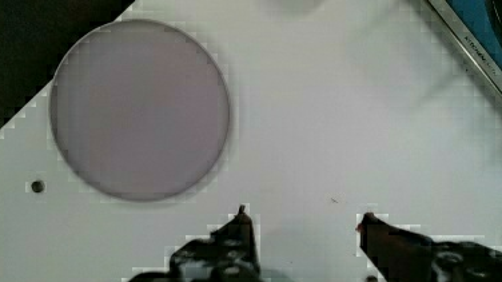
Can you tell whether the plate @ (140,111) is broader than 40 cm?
nope
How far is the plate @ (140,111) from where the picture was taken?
It's roughly 54.1 cm from the lens.
